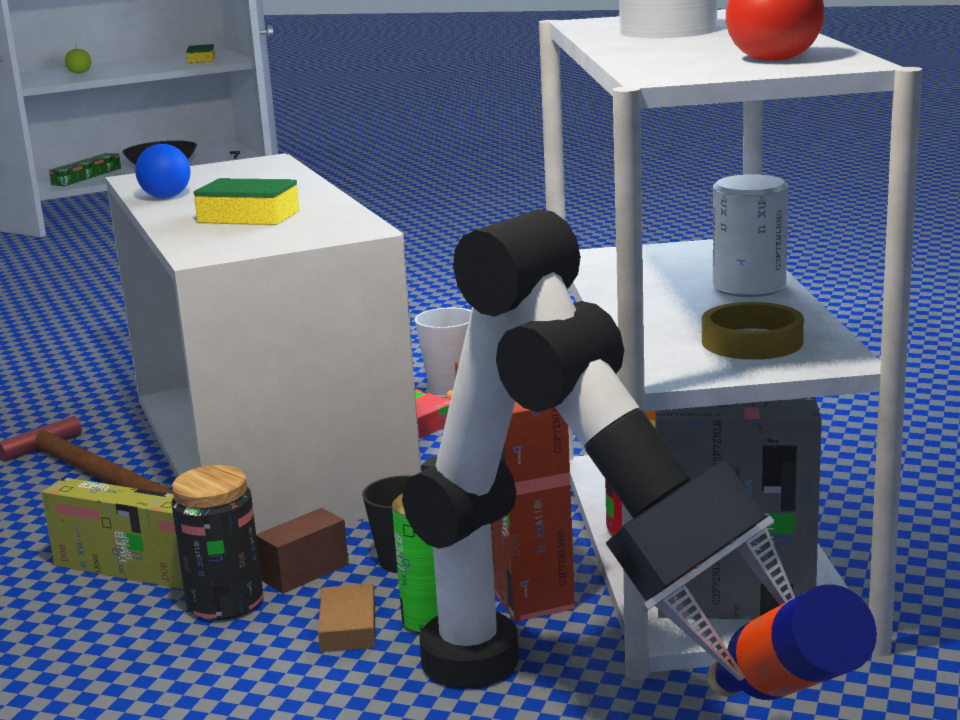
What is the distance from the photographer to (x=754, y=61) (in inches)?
47.18

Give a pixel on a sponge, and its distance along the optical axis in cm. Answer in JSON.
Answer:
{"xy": [246, 201], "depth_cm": 159.9}

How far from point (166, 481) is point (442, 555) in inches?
23.46

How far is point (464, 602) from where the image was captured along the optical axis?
4.167ft

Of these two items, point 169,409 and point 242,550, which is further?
point 169,409

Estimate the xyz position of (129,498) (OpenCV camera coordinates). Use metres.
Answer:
(-0.369, 0.146, 1.490)

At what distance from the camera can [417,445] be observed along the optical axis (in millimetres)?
1614

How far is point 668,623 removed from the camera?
52.69 inches

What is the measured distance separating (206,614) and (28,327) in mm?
1091

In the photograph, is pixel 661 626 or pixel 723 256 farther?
pixel 723 256

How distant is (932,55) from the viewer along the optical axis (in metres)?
4.433

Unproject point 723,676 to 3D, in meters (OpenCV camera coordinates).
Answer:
(0.194, 0.252, 1.130)

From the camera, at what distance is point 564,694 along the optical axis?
4.154 ft

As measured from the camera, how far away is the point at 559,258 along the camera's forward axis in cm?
111.3

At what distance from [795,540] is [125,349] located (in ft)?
4.124

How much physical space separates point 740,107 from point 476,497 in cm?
278.4

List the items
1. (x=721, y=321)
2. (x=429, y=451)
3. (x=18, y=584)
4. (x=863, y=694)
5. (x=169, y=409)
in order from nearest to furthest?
(x=863, y=694)
(x=721, y=321)
(x=18, y=584)
(x=429, y=451)
(x=169, y=409)

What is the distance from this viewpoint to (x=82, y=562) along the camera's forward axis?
153.0 cm
